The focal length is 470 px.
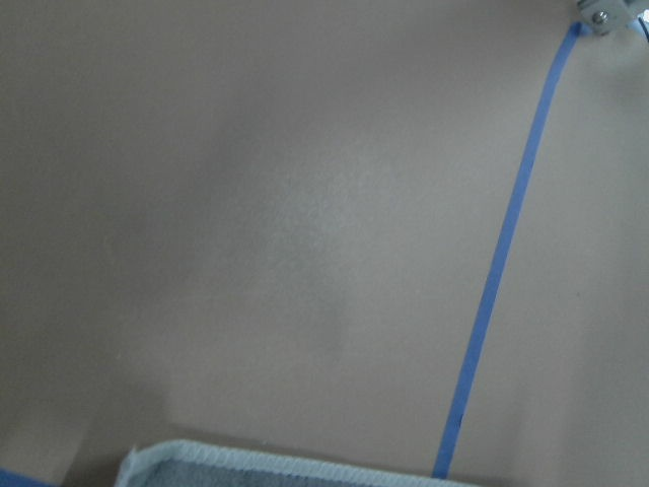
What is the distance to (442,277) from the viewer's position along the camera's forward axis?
240mm

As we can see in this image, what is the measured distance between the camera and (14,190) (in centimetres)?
15.1

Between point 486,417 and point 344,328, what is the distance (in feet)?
0.326

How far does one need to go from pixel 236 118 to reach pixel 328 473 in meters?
0.151

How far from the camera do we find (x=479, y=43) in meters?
0.274

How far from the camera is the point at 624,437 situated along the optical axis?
0.306 metres

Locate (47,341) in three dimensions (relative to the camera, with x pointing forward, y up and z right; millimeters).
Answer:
(151, -31, -89)

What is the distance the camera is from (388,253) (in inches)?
8.84

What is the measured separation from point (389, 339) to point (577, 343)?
14.6 cm

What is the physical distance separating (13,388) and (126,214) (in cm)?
6.5

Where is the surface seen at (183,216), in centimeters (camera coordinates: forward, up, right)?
(17.7, 1.1, -5.3)

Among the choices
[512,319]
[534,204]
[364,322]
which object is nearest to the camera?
[364,322]

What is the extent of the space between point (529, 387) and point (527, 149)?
0.140m

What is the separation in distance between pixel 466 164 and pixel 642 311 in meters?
0.189

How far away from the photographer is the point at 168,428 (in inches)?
6.57

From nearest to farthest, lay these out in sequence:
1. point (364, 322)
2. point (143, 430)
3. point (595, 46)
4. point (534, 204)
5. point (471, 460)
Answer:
point (143, 430) → point (364, 322) → point (471, 460) → point (534, 204) → point (595, 46)

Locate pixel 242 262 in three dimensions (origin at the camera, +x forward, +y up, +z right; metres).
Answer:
(0.187, -0.007, -0.032)

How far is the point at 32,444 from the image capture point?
14.6 centimetres

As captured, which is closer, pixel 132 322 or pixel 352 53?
pixel 132 322

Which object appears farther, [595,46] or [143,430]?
[595,46]

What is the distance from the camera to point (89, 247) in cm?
16.0

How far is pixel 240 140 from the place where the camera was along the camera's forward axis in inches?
7.58

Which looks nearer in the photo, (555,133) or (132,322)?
(132,322)
